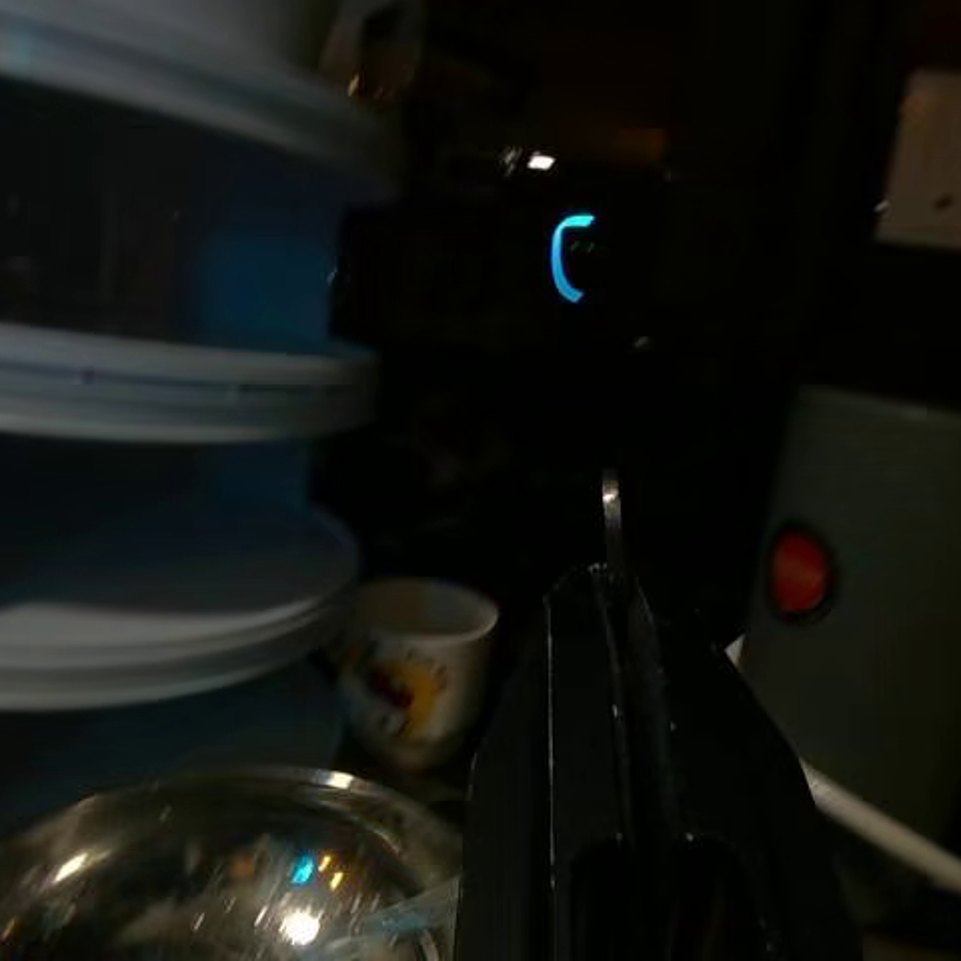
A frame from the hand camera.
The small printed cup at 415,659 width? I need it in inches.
3.0 in

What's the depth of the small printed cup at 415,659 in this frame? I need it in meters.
0.414 m

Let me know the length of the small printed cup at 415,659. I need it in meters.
0.108 m

